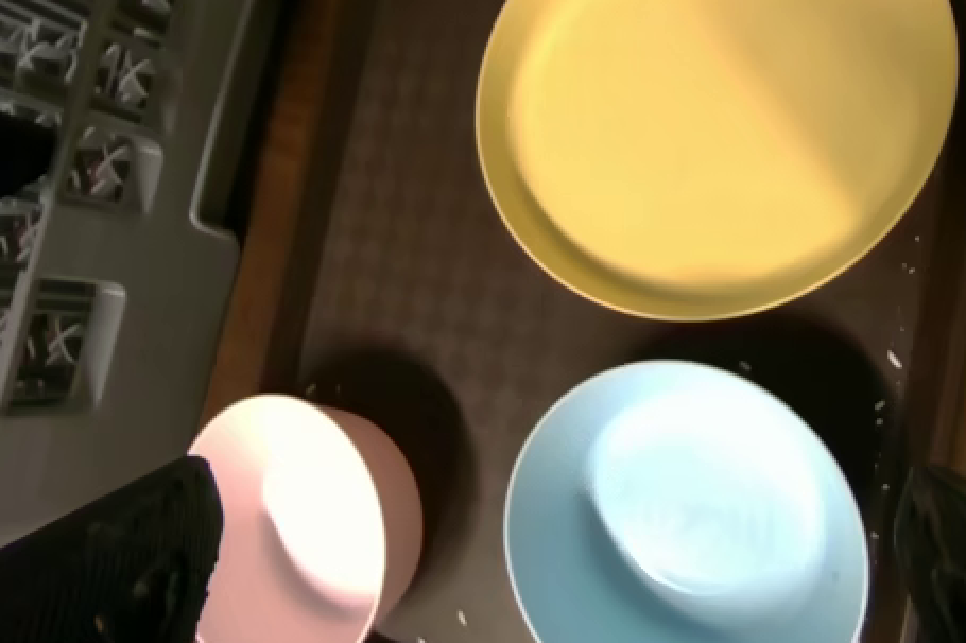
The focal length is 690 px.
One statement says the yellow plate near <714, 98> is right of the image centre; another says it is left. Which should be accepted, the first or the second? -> the first
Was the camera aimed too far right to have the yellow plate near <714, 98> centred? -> no
